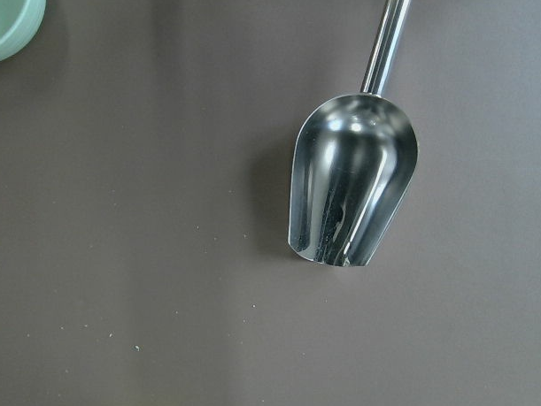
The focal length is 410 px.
Q1. From the camera, how far is the spot at pixel 415,203, in centimeters?
A1. 36.4 cm.

Q2. Looking at this photo, what's the depth of the spot at pixel 112,102, in centimeters?
A2. 37.0 cm.

Q3. Report the depth value at the spot at pixel 212,192. Give it in centimeters.
A3. 36.9 cm.

Q4. How far back from the lens is the spot at pixel 272,37, in centimeters?
A4. 36.4 cm.

Q5. Can you tell how far the spot at pixel 276,248 is from the camera, in centimeters?
A5. 36.9 cm.

Q6. How far away from the viewer does the spot at pixel 258,231 sit, in centimeters?
A6. 36.9 cm.

